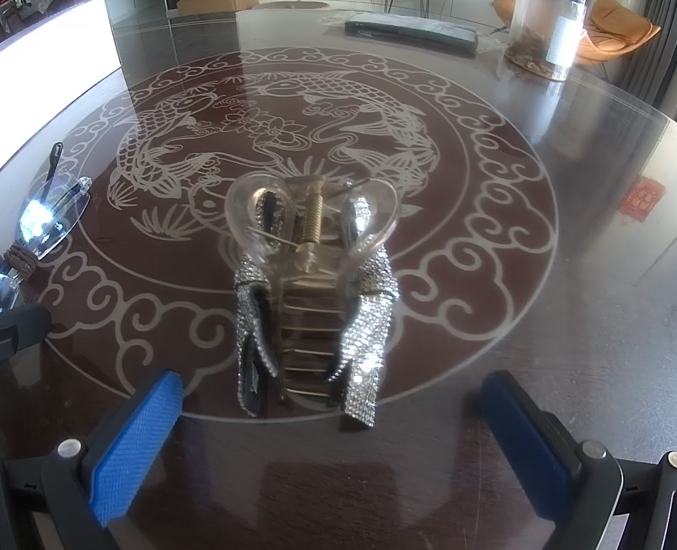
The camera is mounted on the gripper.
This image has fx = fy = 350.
(1) How far apart, point to point, are the flat dark package near (410, 30) and pixel (361, 151)?
1) 0.162 metres
2) 0.267 metres
3) 0.439 metres
Solution: 2
(2) Where along the depth axis is the table near (610, 222), counting from the camera?
1) 0.092 metres
2) 0.314 metres
3) 0.170 metres
4) 0.049 metres
Solution: 3
(3) Does the flat dark package near (410, 30) or pixel (605, 308) sit farther from the camera?
1) pixel (605, 308)
2) the flat dark package near (410, 30)
Solution: 2
(4) What's the distance from my viewpoint to pixel (472, 417)?
1) 0.109 metres
2) 0.220 metres
3) 0.054 metres
4) 0.443 metres
Solution: 1
(5) whether pixel (361, 151) is farther from the viewer than pixel (153, 378)
1) Yes
2) No
Solution: 1
(6) Has pixel (478, 461) got more than 0.24 metres of space between it and the camera?
1) No
2) Yes
Solution: 1
